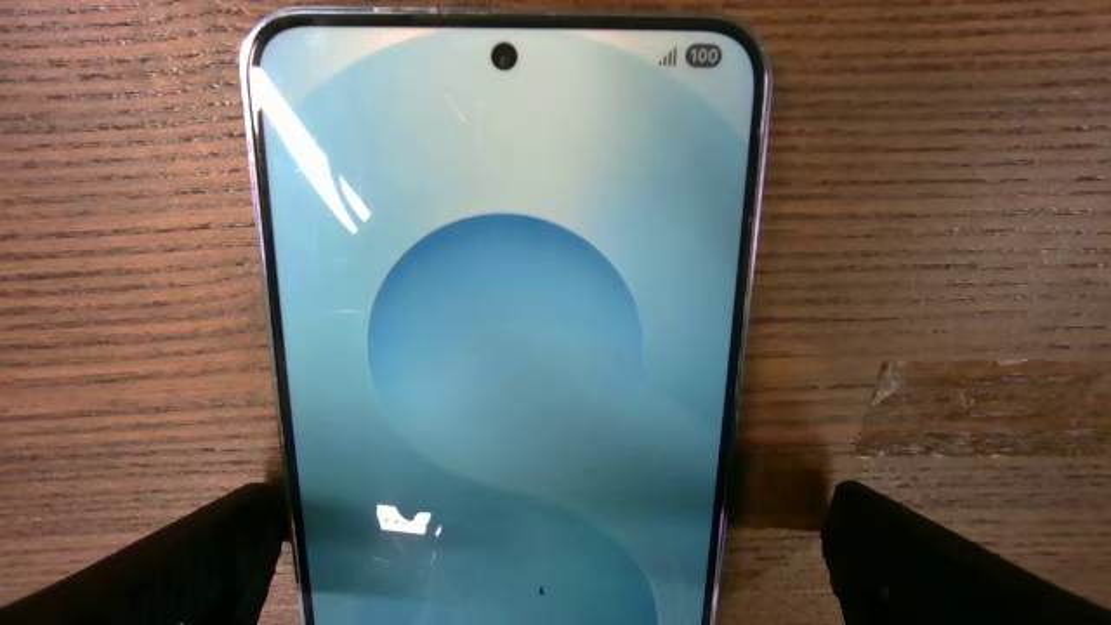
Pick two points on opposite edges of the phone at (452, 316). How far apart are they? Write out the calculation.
True span ≈ 7.0 cm
Edge pixels: (269, 316), (745, 316)
Apparent span = 745 - 269 = 476 px
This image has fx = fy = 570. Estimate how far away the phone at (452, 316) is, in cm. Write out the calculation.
Depth = focal length * true span / apparent span = 570 * 7.0 / 476 = 8.4 cm
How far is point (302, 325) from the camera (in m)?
0.083
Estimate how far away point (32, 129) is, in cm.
8.2
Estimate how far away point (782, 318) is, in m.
0.090
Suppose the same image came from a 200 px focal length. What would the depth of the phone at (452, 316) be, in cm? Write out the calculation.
Depth = focal length * true span / apparent span = 200 * 7.0 / 476 = 2.9 cm
